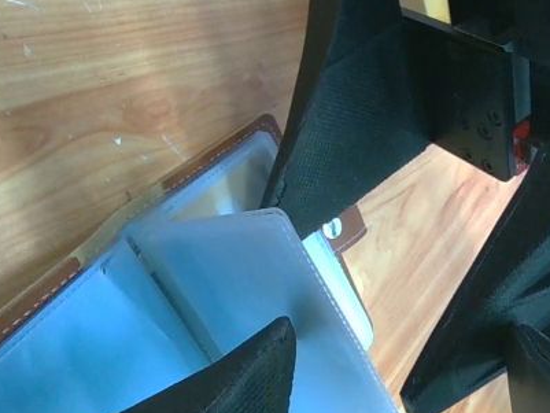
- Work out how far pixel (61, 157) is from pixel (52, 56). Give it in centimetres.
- 2.6 cm.
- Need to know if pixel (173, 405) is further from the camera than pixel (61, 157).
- No.
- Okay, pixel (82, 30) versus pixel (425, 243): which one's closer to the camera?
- Pixel (82, 30).
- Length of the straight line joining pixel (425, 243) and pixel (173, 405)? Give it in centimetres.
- 23.6 cm.
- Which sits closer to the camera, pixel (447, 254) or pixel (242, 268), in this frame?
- Pixel (242, 268).
